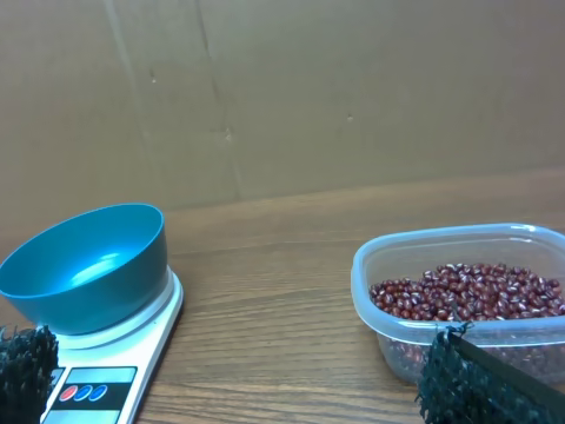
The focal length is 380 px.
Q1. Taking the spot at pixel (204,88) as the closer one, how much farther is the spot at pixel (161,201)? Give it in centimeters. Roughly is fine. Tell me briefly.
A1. Depth-wise, the spot at pixel (161,201) exceeds the spot at pixel (204,88) by 9 cm.

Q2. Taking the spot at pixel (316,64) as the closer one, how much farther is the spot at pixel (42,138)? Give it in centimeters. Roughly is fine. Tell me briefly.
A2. Depth-wise, the spot at pixel (42,138) exceeds the spot at pixel (316,64) by 9 cm.

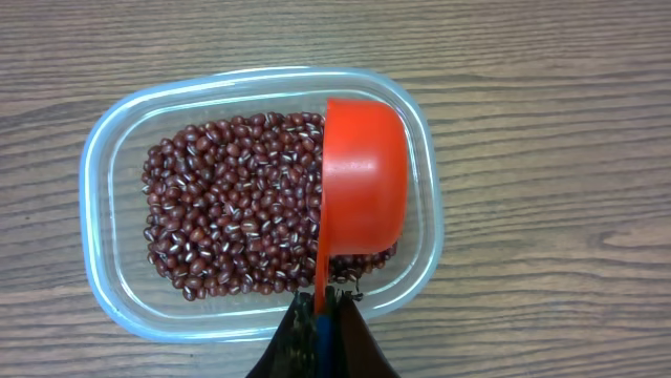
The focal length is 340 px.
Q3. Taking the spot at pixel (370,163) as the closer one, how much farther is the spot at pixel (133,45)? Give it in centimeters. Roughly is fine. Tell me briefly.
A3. Depth-wise, the spot at pixel (133,45) exceeds the spot at pixel (370,163) by 12 cm.

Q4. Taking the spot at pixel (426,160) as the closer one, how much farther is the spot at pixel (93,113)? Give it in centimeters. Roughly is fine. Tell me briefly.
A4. Depth-wise, the spot at pixel (93,113) exceeds the spot at pixel (426,160) by 7 cm.

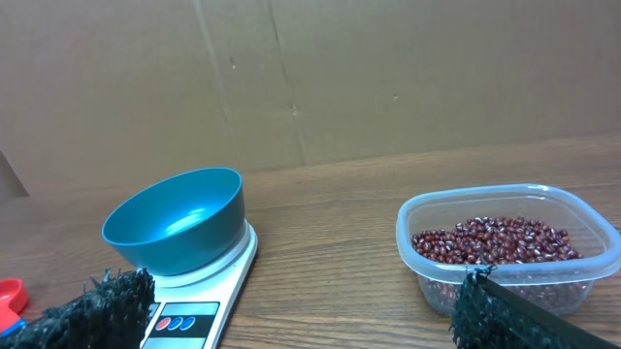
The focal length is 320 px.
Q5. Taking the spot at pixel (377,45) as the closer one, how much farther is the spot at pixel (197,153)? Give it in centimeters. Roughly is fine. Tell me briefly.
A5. Depth-wise, the spot at pixel (197,153) exceeds the spot at pixel (377,45) by 17 cm.

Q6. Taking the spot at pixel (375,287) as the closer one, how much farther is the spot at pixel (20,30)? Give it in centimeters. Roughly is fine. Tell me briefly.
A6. Depth-wise, the spot at pixel (20,30) exceeds the spot at pixel (375,287) by 33 cm.

